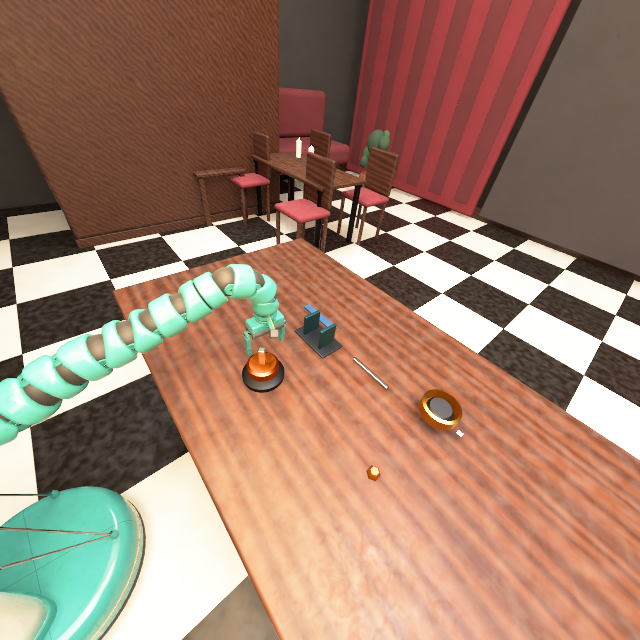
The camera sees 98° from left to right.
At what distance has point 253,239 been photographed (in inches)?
127.78

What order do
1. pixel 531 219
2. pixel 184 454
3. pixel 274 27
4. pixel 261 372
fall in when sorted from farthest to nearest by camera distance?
pixel 531 219, pixel 274 27, pixel 184 454, pixel 261 372

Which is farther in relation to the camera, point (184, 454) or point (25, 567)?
point (184, 454)

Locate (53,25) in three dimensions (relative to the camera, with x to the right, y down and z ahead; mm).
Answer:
(-1880, -2078, 1939)

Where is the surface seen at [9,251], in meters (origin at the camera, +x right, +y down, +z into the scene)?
(-2.947, -0.650, 2.609)

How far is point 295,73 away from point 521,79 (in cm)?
331.4

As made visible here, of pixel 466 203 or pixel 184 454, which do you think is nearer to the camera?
pixel 184 454

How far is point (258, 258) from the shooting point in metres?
1.443

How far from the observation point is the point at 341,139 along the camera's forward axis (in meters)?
5.857

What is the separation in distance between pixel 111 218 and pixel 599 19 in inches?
209.06

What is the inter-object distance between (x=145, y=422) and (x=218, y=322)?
932 millimetres

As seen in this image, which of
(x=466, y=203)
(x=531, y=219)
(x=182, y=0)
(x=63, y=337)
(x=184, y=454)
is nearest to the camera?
(x=184, y=454)

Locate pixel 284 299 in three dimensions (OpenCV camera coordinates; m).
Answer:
(-0.156, -0.090, 1.207)

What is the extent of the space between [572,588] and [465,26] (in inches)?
212.82

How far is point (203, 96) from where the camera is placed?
8.872ft

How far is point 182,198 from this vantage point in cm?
309.2

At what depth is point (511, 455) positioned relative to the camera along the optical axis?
2.553ft

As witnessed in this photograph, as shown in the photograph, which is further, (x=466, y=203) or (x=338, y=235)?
(x=466, y=203)

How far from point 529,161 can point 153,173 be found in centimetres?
452.8

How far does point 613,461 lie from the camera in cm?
79.3

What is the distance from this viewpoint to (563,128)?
3.240 m

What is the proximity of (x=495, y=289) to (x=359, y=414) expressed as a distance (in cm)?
278.4

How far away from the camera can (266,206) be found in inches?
139.16
